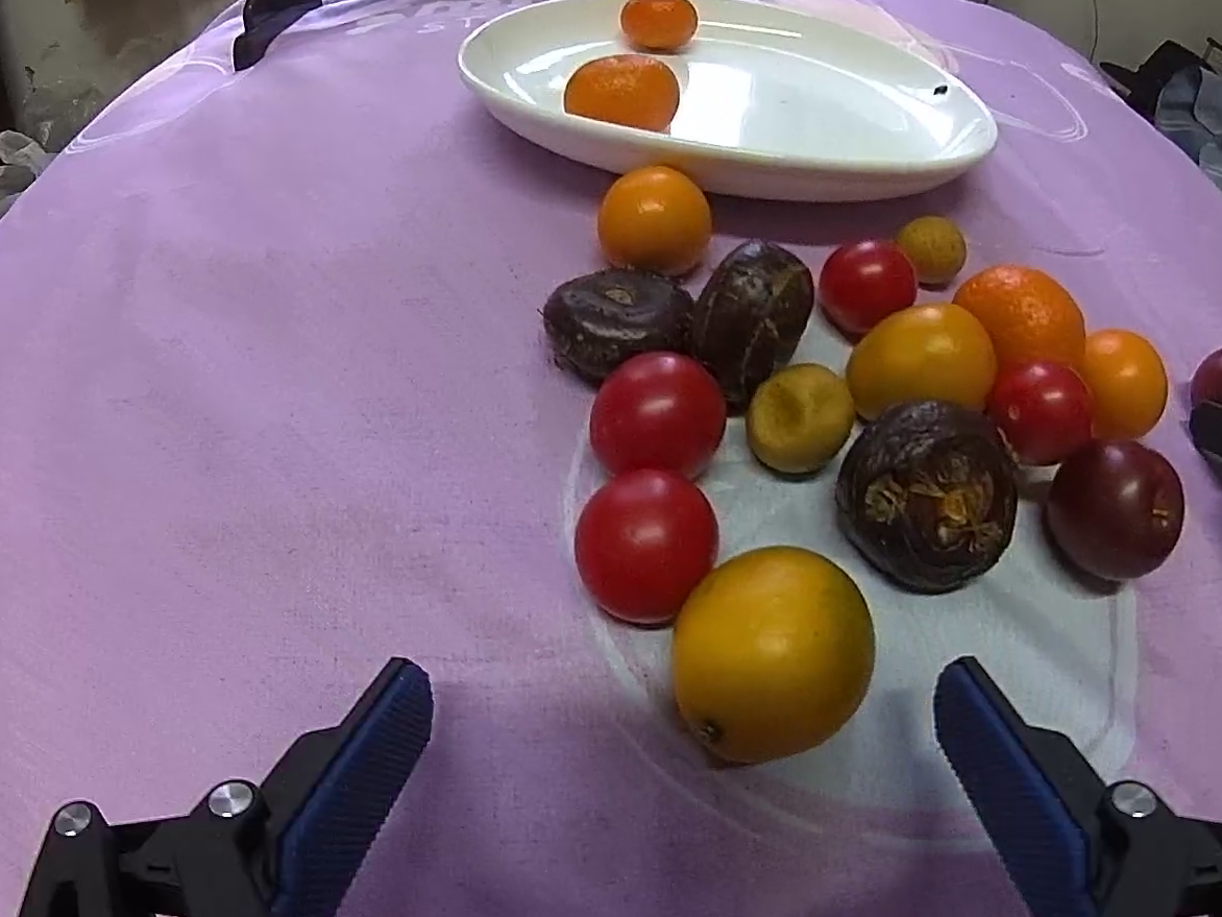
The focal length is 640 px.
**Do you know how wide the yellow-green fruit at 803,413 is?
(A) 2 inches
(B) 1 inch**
B

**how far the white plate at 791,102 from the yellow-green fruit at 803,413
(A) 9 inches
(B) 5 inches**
A

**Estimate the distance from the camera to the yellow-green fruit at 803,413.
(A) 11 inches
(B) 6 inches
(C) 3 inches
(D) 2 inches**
B

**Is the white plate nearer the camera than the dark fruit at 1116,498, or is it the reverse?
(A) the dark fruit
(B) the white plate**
A

